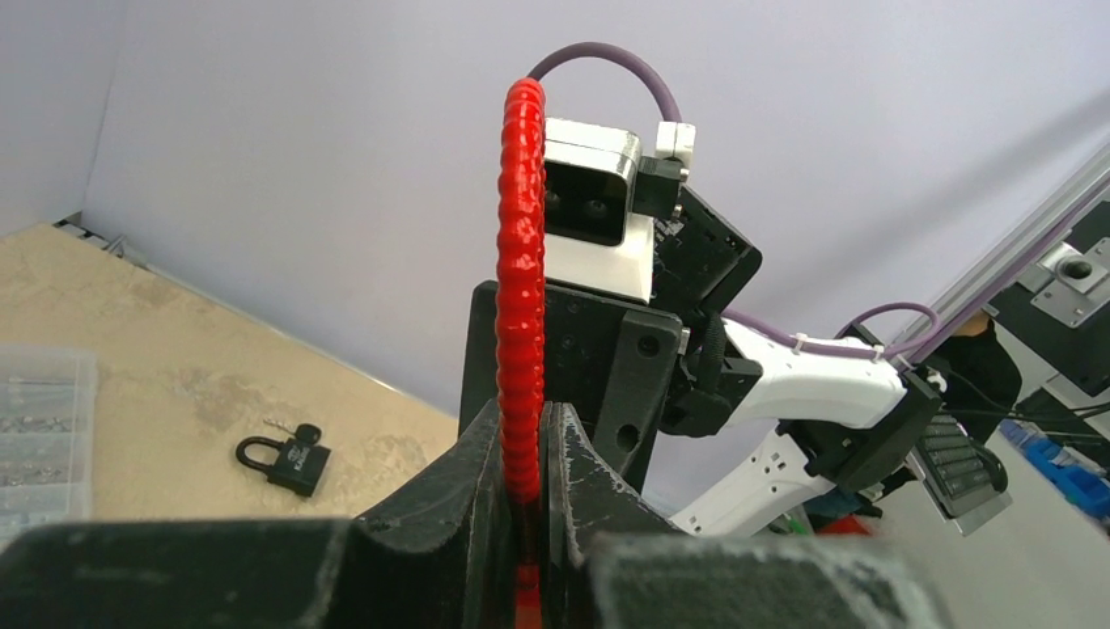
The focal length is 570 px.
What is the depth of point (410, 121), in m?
0.671
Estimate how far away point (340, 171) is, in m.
0.700
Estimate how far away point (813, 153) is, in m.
0.666
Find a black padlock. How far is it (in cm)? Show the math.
Position in the image: (295, 472)
Opposite edges: (249, 437), (323, 467)
Apparent span = √((323 − 249)² + (467 − 437)²) = 80 px
Real span ≈ 8.7 cm
Distance from the camera = focal length × real span / apparent span = 570 × 8.7 / 80 = 62.0 cm
